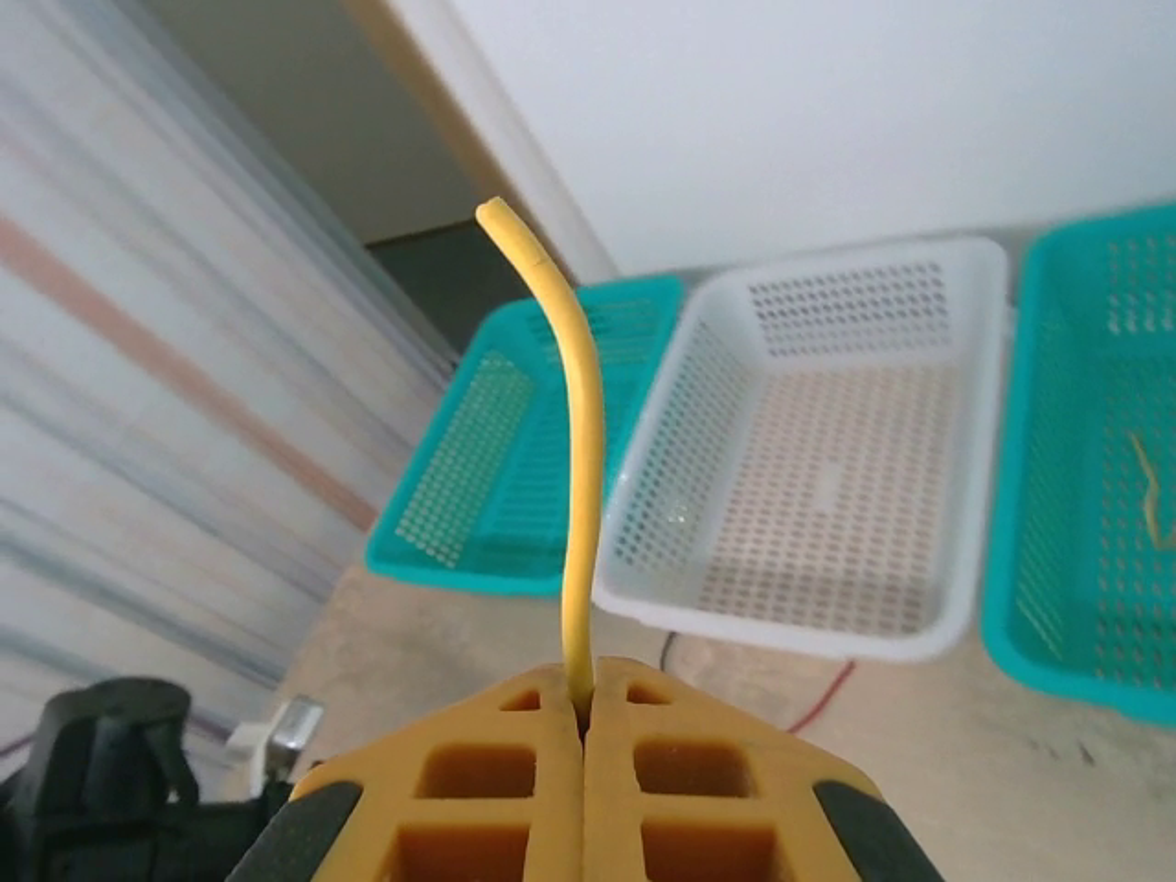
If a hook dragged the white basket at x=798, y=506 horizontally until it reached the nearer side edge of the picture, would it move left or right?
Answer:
right
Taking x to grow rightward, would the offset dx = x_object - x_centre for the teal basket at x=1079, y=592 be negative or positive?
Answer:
positive
